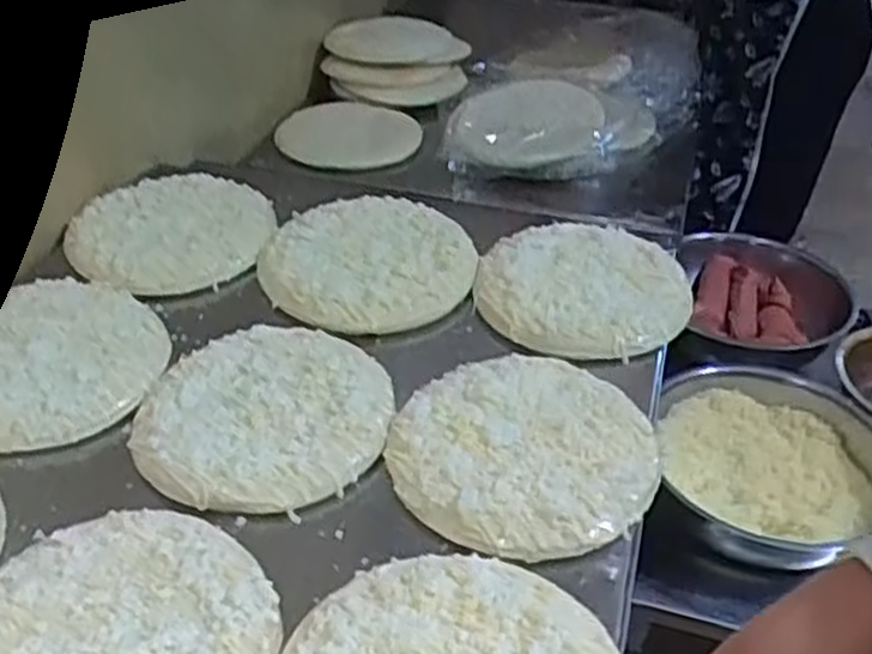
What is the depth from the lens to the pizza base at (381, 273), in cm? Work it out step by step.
Edge pixels: (256, 264), (478, 264)
True span parallel to the image plane ≈ 21.8 cm
Span in pixels = 478 − 256 = 222 px
Focal length ≈ 900 px
Distance from the camera = focal length × true span ÷ span in pixels = 900 × 21.8 ÷ 222 = 88.4 cm
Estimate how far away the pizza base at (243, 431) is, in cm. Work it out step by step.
Edge pixels: (133, 418), (392, 416)
True span parallel to the image plane ≈ 20.5 cm
Span in pixels = √((392 − 133)² + (418 − 416)²) = 259 px
Distance from the camera = focal length × true span ÷ span in pixels = 900 × 20.5 ÷ 259 = 71.2 cm
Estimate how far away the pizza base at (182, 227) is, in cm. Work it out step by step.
Edge pixels: (63, 250), (276, 221)
True span parallel to the image plane ≈ 22.2 cm
Span in pixels = √((276 − 63)² + (250 − 221)²) = 215 px
Distance from the camera = focal length × true span ÷ span in pixels = 900 × 22.2 ÷ 215 = 92.9 cm
